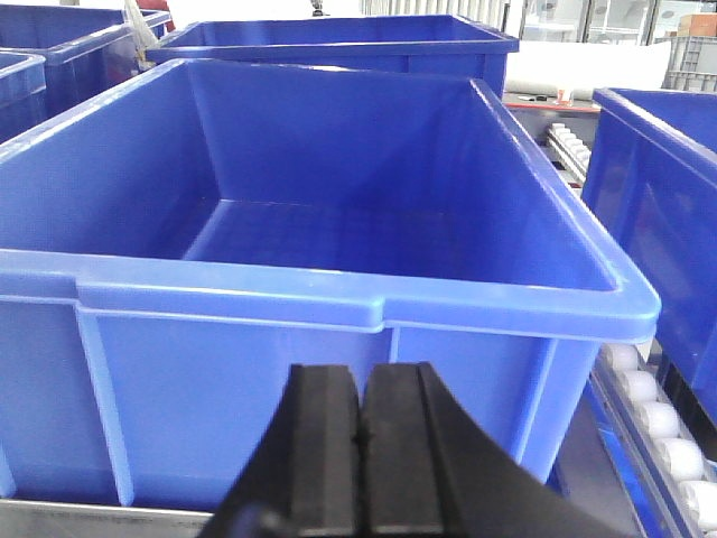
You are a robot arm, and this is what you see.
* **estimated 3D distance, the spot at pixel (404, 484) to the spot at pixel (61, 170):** 0.38 metres
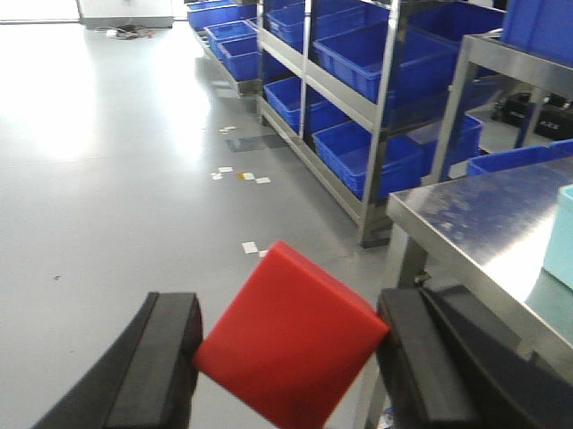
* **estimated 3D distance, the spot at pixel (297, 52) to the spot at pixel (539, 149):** 1.11 metres
